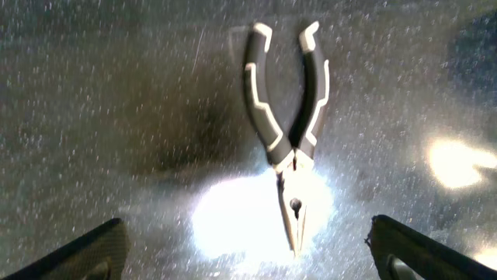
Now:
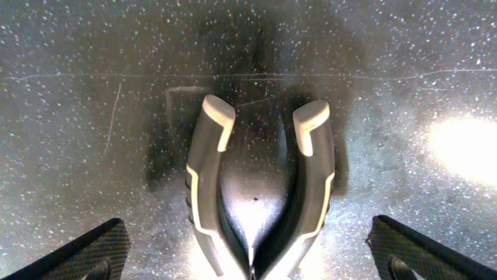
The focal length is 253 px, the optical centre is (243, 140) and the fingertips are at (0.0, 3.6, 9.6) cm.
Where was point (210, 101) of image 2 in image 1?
[257, 23]
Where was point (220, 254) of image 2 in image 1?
[271, 124]
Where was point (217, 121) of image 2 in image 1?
[263, 33]
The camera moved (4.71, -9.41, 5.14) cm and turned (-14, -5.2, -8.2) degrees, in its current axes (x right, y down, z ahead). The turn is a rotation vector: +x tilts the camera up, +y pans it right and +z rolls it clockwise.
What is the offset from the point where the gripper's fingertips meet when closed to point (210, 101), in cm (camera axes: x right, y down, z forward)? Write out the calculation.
In image 1: (257, 23)
Lens distortion: small
With the camera's turn undone = (257, 23) rotated by (14, 5.2, 8.2) degrees = (309, -60)
Disparity in y = -60 − 101 = -161 px
Pixels from centre = -60 − 140 = -200 px
Depth = (focal length × move down − pixels from centre × move ahead) / disparity = (253 × (-9.41) − (-200) × 5.14) / (-161) = (-2380.73 − (-1028)) / (-161) = -1352.73 / (-161) = 8.4 cm
Right of the camera = (x − centre x) × depth / focal length = (210 − 243) × 8.4 / 253 = -1.1 cm
Down from the camera = (y − centre y) × depth / focal length = (101 − 140) × 8.4 / 253 = -1.3 cm
From the fingertips = (right, down, depth) − fingertips = (-1.1, -1.3, 8.4) − (0.0, 3.6, 9.6) = (-1.1, -4.9, -1.2) cm
Would closing now pinch that exact spot? no
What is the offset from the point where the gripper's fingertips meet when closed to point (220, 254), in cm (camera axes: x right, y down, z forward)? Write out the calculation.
In image 1: (271, 124)
Lens distortion: small
With the camera's turn undone = (271, 124) rotated by (14, 5.2, 8.2) degrees = (303, 65)
Disparity in y = 65 − 254 = -189 px
Pixels from centre = 65 − 140 = -75 px
Depth = (focal length × move down − pixels from centre × move ahead) / disparity = (253 × (-9.41) − (-75) × 5.14) / (-189) = (-2380.73 − (-385.5)) / (-189) = -1995.23 / (-189) = 10.6 cm
Right of the camera = (x − centre x) × depth / focal length = (220 − 243) × 10.6 / 253 = -1.0 cm
Down from the camera = (y − centre y) × depth / focal length = (254 − 140) × 10.6 / 253 = 4.8 cm
From the fingertips = (right, down, depth) − fingertips = (-1.0, 4.8, 10.6) − (0.0, 3.6, 9.6) = (-1.0, 1.2, 1.0) cm
Would closing now pinch that exact spot? maybe
